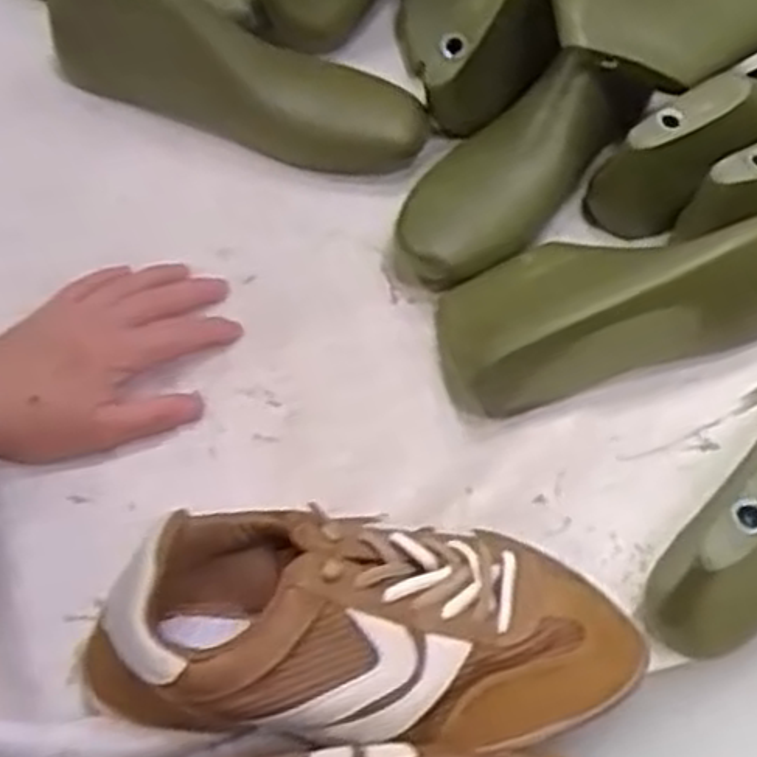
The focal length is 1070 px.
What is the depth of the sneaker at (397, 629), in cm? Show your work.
Opposite edges: (101, 608), (646, 655)
Physical size across the view ≈ 24.4 cm
Size in the image = √((646 - 101)² + (655 - 608)²) = 547 px
Depth = focal length × physical size / size in the image = 1070 × 24.4 / 547 = 47.7 cm
